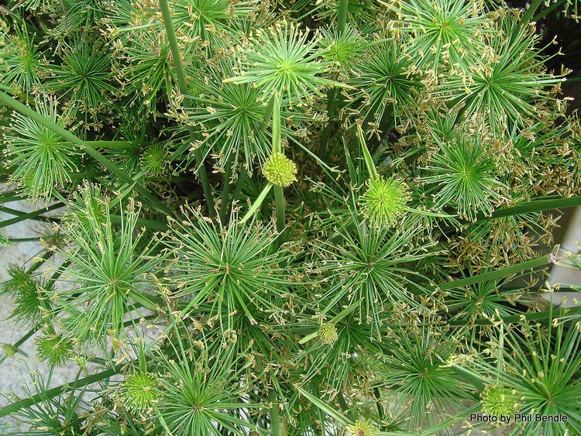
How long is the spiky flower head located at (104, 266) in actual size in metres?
Approx. 0.137 m.
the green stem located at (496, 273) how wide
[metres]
Approx. 0.007 m.
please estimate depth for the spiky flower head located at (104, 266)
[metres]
Approx. 0.681 m.
